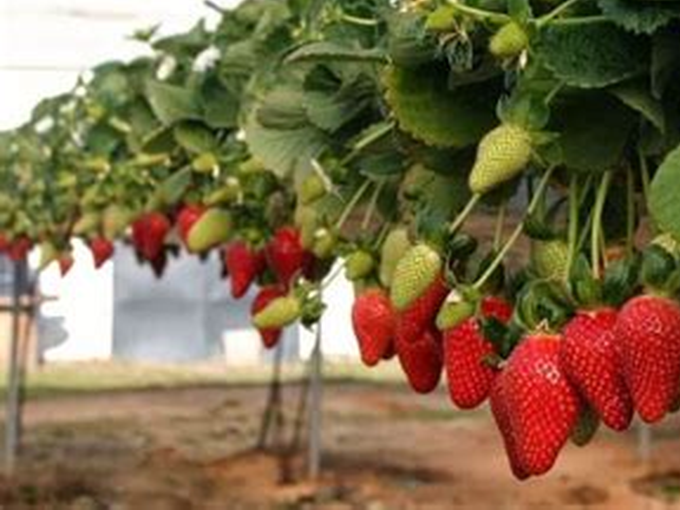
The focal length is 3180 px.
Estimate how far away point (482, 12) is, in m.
1.131
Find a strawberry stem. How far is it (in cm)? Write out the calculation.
Location: (515, 232)
Opposite edges: (478, 289), (553, 168)
Size in the image = √((553 - 478)² + (289 - 168)²) = 142 px
Physical size ≈ 5.7 cm
Distance = focal length × physical size / size in the image = 3180 × 5.7 / 142 = 127.6 cm
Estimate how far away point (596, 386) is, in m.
1.121
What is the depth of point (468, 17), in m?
1.155
